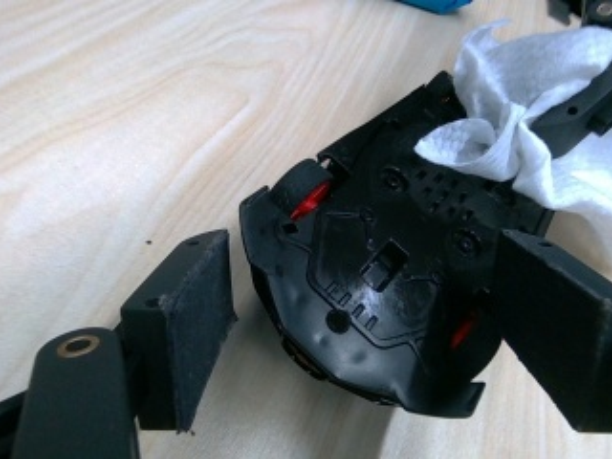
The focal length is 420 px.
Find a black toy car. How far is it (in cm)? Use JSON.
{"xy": [371, 230], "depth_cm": 9.6}
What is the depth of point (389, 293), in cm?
8.9
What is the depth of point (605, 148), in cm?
14.4
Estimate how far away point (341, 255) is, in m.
0.091
